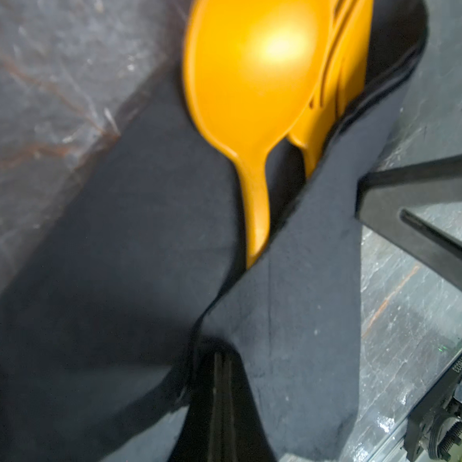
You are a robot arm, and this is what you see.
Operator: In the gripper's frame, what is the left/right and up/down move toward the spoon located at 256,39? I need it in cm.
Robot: right: 0.9 and up: 9.5
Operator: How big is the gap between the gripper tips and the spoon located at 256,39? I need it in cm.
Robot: 9.6
